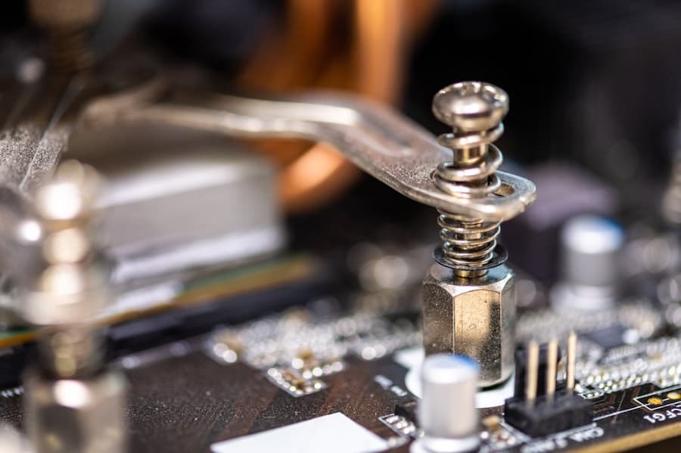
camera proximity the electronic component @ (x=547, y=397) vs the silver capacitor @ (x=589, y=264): electronic component
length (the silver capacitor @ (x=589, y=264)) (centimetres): 1
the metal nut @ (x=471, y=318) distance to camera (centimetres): 15
